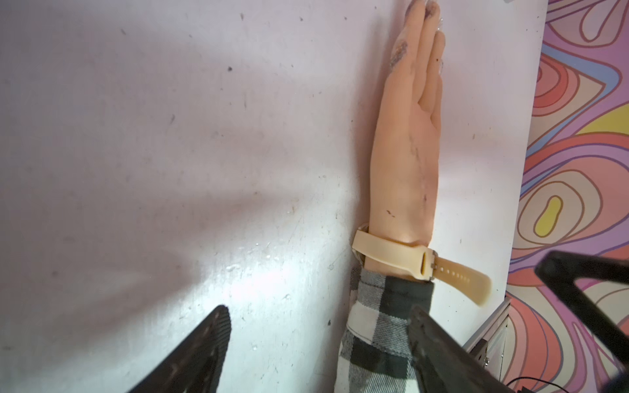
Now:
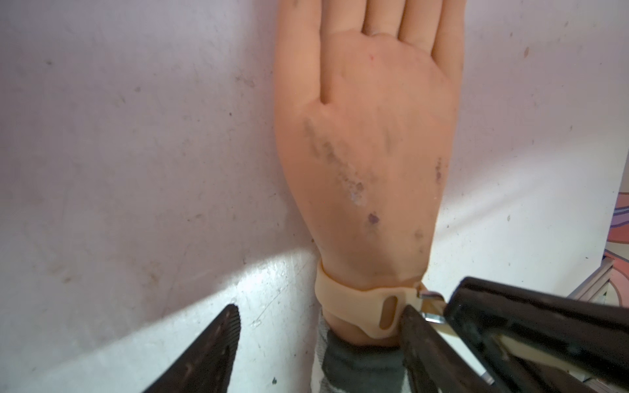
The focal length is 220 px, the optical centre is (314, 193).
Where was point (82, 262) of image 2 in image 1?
[264, 184]
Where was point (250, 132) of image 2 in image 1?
[358, 134]
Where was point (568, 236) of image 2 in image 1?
[488, 269]
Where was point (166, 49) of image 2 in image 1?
[338, 76]
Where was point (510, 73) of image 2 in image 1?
[466, 146]
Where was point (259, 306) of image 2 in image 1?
[333, 255]
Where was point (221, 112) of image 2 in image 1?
[350, 118]
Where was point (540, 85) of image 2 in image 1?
[478, 158]
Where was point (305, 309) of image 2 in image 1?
[354, 269]
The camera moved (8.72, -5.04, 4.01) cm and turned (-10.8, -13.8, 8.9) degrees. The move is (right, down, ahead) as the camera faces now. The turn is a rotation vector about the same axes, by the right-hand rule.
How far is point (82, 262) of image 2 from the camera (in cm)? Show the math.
In image 1: (264, 184)
Lens distortion: small
Corrected for the turn = (264, 184) rotated by (10.8, 13.8, -8.9) degrees = (313, 146)
Disparity in x = 313 − 82 = 231 px
Pixels from centre = 313 − 314 = -1 px
Depth = (focal length × move right − pixels from centre × move ahead) ÷ disparity = (220 × 8.72 − (-1) × 4.01) ÷ 231 = (1918.4 − (-4.01)) ÷ 231 = 1922.41 ÷ 231 = 8.3 cm
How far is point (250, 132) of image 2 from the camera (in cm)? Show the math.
In image 1: (358, 134)
Lens distortion: small
Corrected for the turn = (358, 134) rotated by (10.8, 13.8, -8.9) degrees = (408, 68)
Disparity in x = 408 − 250 = 158 px
Pixels from centre = 408 − 314 = 94 px
Depth = (focal length × move right − pixels from centre × move ahead) ÷ disparity = (220 × 8.72 − 94 × 4.01) ÷ 158 = (1918.4 − 376.94) ÷ 158 = 1541.46 ÷ 158 = 9.8 cm
